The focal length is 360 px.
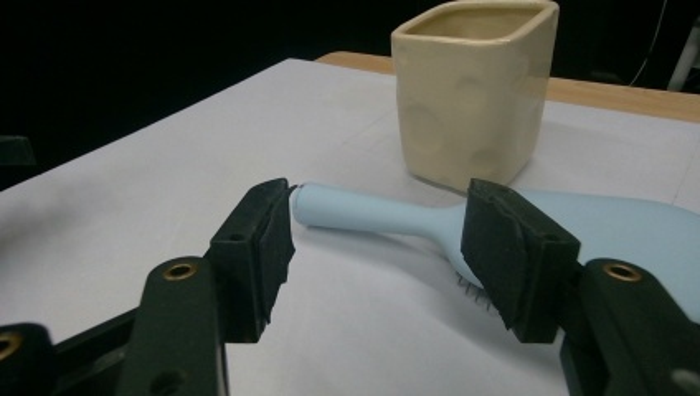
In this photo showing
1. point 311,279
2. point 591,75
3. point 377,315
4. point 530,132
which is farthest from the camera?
point 591,75

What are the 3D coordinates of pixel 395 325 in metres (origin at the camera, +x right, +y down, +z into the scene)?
(0.025, 0.066, 0.187)

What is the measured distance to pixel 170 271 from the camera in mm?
71

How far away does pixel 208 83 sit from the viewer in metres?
0.725

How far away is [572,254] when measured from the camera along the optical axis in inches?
2.86

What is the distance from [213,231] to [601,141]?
1.007 feet

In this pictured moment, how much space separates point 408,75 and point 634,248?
0.486ft

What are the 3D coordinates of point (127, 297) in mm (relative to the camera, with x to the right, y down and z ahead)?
(-145, 65, 234)

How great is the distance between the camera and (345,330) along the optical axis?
0.190m

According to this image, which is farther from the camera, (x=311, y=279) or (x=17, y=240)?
(x=17, y=240)

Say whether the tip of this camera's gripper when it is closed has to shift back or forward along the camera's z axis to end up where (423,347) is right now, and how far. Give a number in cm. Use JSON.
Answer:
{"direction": "forward", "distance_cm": 6.3}

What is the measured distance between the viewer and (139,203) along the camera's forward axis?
0.319 meters

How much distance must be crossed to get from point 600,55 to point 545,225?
1622mm

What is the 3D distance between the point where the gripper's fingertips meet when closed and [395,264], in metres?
0.111

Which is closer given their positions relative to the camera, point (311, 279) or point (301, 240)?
point (311, 279)

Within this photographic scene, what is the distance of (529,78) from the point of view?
8.10 inches

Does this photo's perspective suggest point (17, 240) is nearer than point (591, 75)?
Yes

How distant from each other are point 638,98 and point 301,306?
369 millimetres

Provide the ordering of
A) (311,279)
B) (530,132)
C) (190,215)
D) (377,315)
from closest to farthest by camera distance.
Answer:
(377,315) → (311,279) → (530,132) → (190,215)

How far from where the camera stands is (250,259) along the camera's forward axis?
2.91 inches

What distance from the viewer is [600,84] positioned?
37.7cm

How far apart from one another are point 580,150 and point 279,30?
709 mm

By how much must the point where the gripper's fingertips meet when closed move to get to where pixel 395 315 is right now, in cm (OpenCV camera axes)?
(1.6, 5.4, 7.9)

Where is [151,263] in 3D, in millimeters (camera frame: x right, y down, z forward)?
(-142, 46, 256)

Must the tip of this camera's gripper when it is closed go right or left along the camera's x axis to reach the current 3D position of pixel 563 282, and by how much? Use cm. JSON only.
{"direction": "right", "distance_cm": 3.6}

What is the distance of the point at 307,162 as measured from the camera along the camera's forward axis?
325mm

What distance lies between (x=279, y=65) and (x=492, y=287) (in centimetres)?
53.6
